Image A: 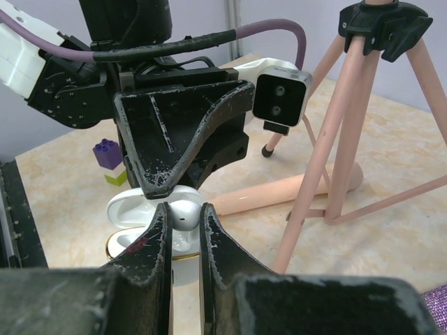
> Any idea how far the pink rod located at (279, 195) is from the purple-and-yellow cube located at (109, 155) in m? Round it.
About 0.28 m.
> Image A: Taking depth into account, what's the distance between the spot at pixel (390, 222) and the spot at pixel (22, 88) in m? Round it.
Close to 0.47 m.
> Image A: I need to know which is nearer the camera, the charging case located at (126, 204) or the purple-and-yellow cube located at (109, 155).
The charging case is closer.
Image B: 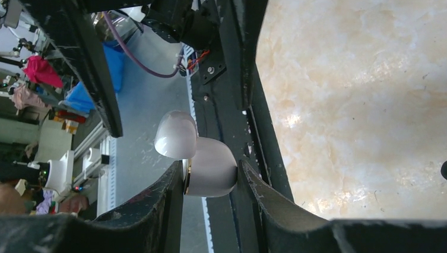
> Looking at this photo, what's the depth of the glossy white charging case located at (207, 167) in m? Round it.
The glossy white charging case located at (207, 167) sits about 0.14 m away.
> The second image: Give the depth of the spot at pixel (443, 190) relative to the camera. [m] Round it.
The depth is 0.23 m.
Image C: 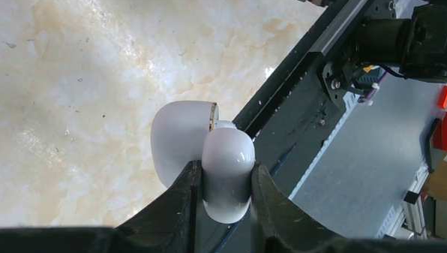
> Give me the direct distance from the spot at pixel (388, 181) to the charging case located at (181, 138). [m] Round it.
Looks like 0.65 m.
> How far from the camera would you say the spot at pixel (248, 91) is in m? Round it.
Roughly 0.35 m from the viewpoint.
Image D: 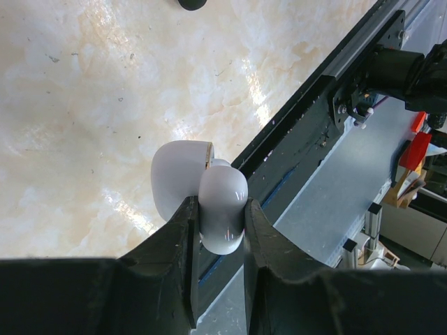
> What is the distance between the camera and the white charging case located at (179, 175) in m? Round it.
0.14 m.
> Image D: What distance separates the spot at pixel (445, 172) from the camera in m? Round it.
Somewhere near 5.64 m.
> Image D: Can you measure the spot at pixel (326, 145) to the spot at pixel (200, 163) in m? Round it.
0.35 m
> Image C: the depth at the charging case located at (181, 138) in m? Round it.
It's 0.14 m away.
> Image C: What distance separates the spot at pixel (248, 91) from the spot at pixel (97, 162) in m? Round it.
approx 0.17 m
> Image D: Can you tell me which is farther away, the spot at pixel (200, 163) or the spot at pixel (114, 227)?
The spot at pixel (114, 227) is the more distant one.
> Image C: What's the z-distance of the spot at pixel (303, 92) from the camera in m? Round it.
Somewhere near 0.41 m.
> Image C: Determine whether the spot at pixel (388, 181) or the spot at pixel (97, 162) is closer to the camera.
Closer: the spot at pixel (97, 162)
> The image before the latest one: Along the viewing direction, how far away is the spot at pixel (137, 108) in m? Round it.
It's 0.27 m away.
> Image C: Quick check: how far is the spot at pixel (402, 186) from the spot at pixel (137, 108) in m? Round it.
0.68 m
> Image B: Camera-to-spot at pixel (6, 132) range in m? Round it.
I'd estimate 4.38 m.
